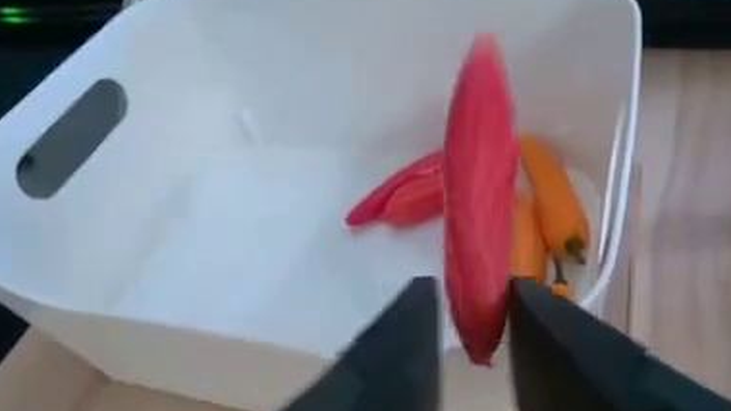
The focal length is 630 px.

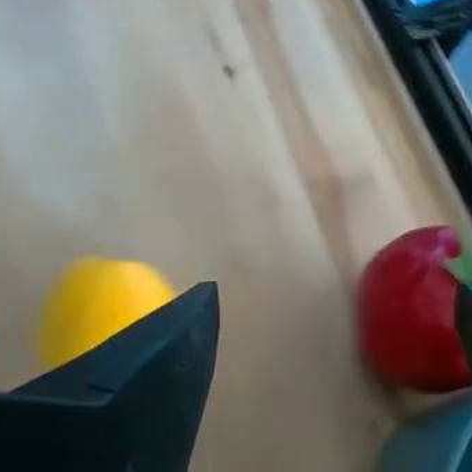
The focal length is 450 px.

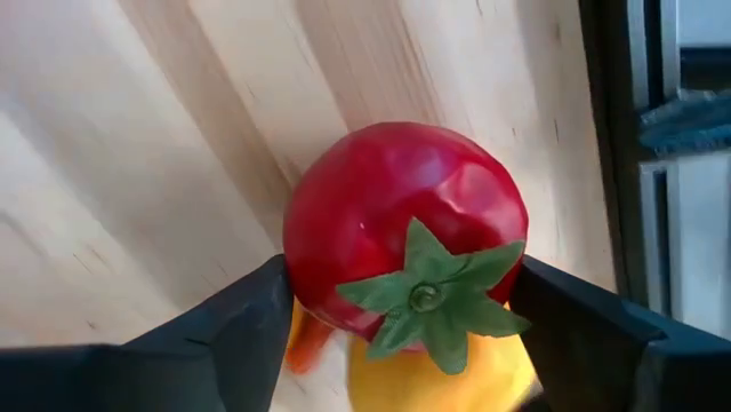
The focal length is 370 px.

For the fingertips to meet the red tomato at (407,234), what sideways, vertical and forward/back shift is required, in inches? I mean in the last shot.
0.1 left, 0.9 up and 0.9 back
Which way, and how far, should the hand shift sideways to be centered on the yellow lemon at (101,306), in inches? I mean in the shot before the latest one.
3.0 left
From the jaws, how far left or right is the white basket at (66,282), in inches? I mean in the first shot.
5.5 left
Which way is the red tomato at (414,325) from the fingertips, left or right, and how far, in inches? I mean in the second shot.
1.3 right
